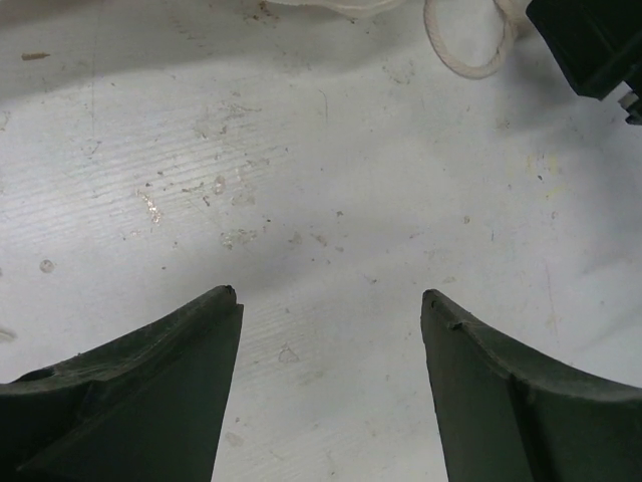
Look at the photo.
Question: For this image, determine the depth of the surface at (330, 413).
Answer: 28.3 cm.

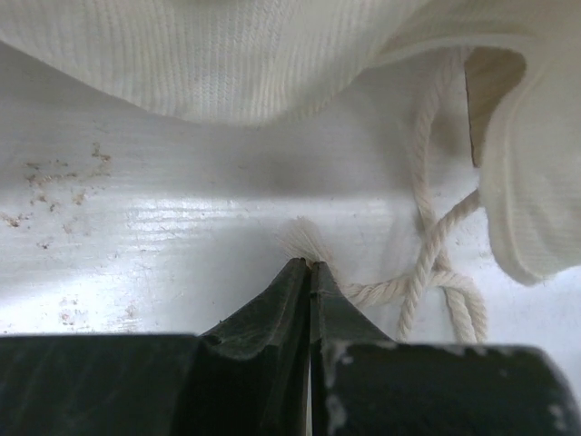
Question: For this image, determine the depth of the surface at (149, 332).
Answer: 14.4 cm.

